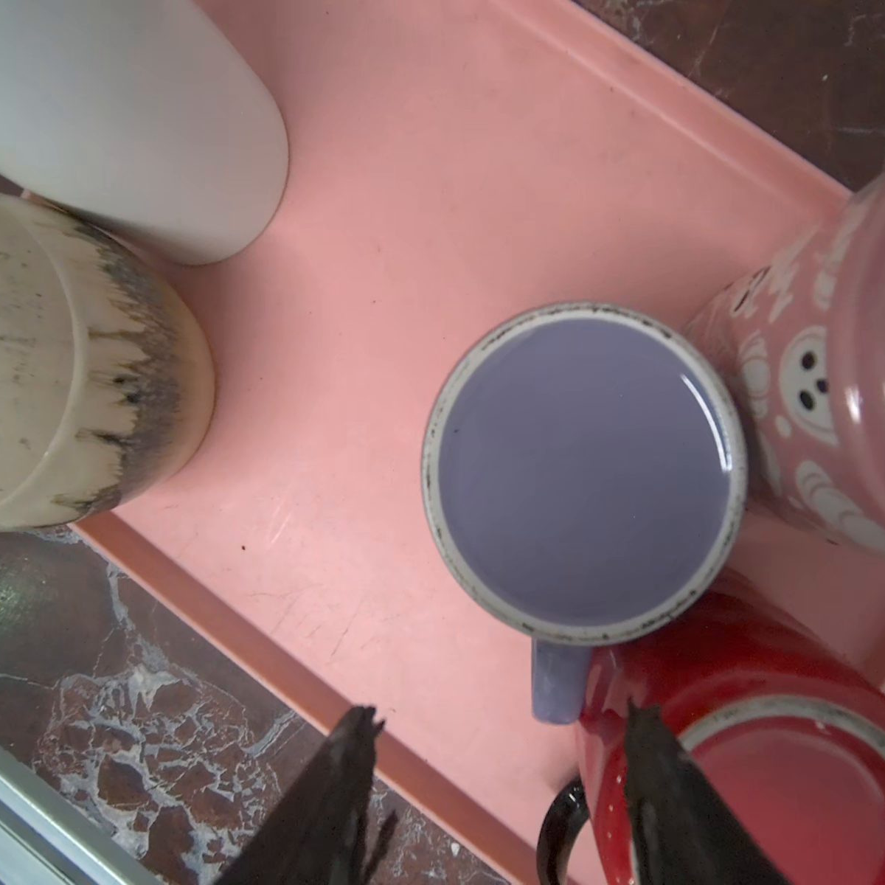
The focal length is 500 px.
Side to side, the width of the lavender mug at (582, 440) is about 7.3 cm.
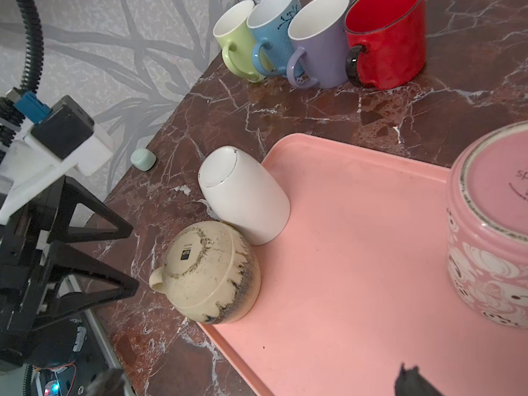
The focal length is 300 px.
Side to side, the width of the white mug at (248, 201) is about 7.3 cm.
